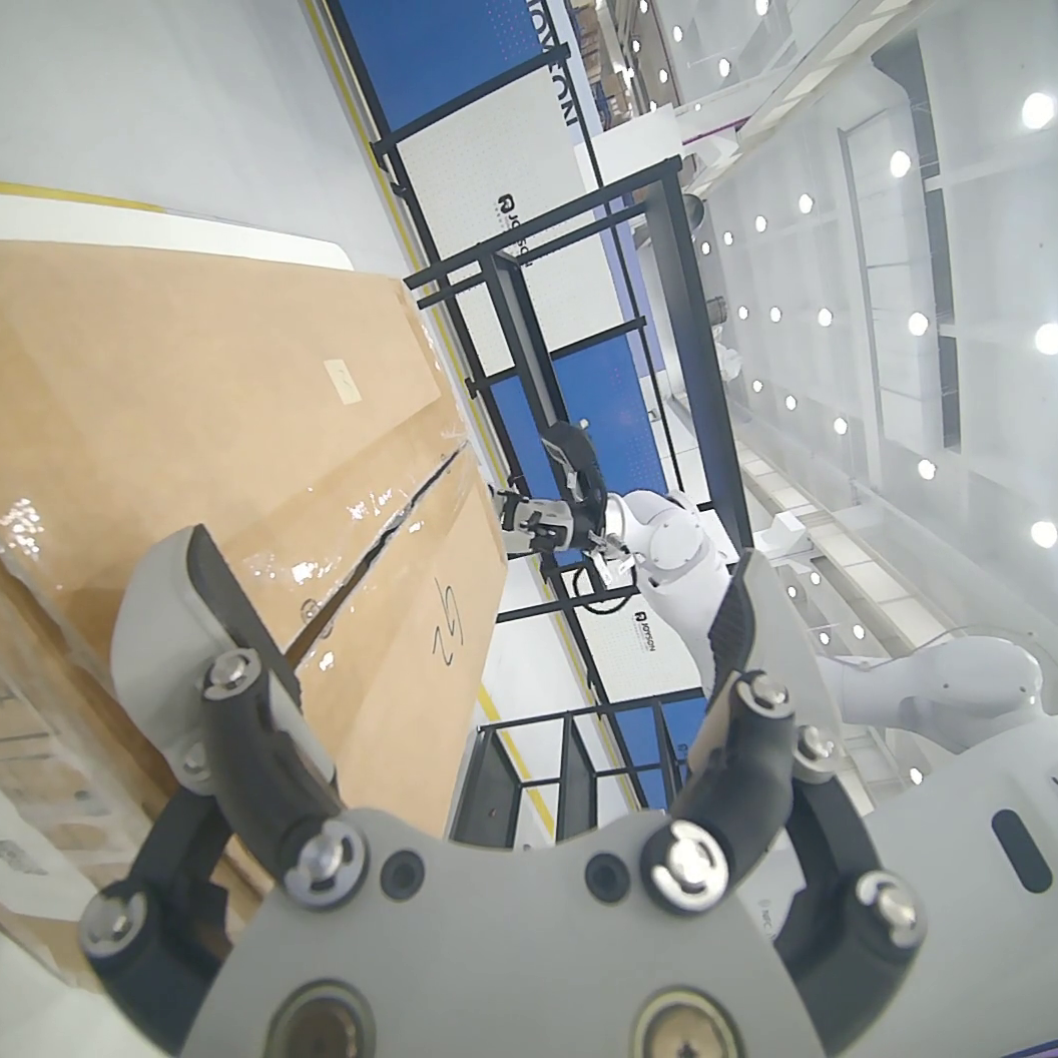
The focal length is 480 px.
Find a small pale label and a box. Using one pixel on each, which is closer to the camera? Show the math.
Small pale label: pixel (338, 369), depth ≈ 21.0 cm
Box: pixel (88, 402), depth ≈ 9.8 cm
Depths: 9.8 < 21.0
Closer: box
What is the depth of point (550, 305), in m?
2.833
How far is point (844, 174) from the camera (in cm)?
387.4
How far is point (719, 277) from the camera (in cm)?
544.3
